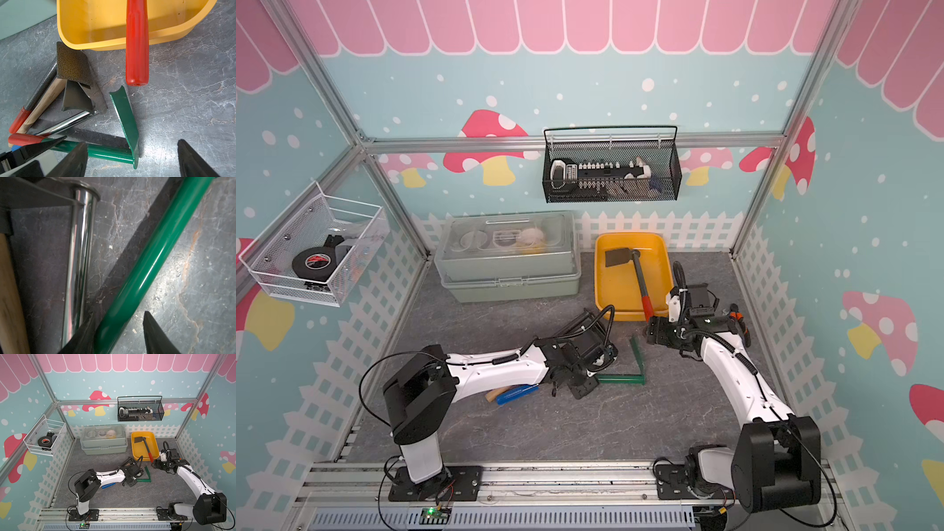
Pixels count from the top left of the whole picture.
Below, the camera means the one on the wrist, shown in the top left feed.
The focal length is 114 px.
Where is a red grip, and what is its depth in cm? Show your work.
Location: (136, 40)
Edge pixels: (126, 37), (148, 37)
Size in pixels = 148 − 126 = 22 px
True size ≈ 2.6 cm
Depth = focal length × true size ÷ size in pixels = 114 × 2.6 ÷ 22 = 13.5 cm
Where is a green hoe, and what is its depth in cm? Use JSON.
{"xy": [126, 118], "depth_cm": 20.3}
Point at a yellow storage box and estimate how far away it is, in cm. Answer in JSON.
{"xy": [94, 14], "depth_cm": 25.7}
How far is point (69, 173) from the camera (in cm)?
7.1
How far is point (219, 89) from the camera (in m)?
0.18
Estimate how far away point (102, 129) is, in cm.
25.8
